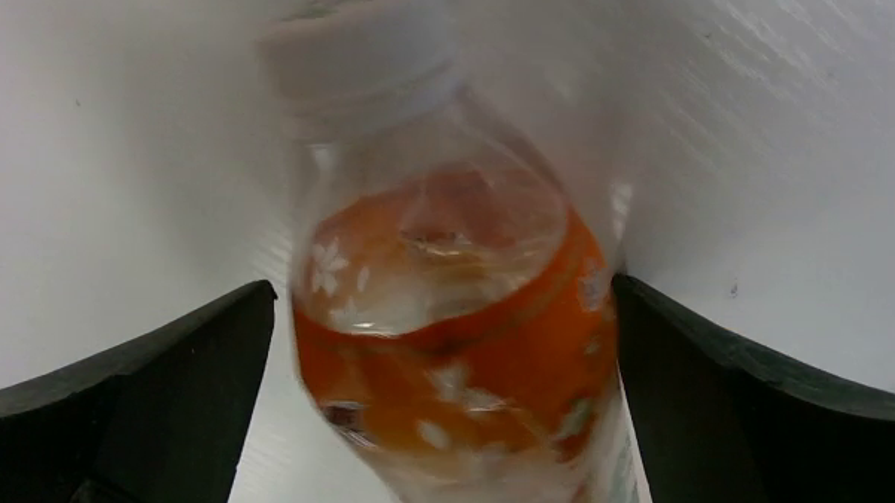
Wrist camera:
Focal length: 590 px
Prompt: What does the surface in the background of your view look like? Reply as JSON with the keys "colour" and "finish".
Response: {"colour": "pale grey", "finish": "slightly shiny"}

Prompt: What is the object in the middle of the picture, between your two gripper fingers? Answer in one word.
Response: Bottle

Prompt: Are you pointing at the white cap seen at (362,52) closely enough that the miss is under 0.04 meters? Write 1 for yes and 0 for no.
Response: 0

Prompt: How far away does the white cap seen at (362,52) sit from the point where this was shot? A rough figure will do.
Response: about 0.12 meters

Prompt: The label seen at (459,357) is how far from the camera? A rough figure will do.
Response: about 0.11 meters

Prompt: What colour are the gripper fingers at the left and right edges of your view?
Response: The gripper fingers are black.

